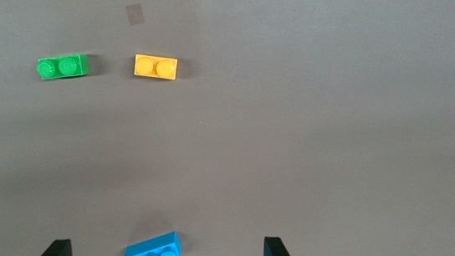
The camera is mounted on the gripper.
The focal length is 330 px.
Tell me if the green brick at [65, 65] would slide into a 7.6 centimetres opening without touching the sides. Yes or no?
yes
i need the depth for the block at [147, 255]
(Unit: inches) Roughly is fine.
Around 22 inches.
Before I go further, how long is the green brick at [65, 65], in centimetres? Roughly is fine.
Looks like 7 centimetres.
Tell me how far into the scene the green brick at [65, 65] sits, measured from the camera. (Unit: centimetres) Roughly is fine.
47 centimetres from the camera.
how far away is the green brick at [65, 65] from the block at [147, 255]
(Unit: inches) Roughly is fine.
~13 inches
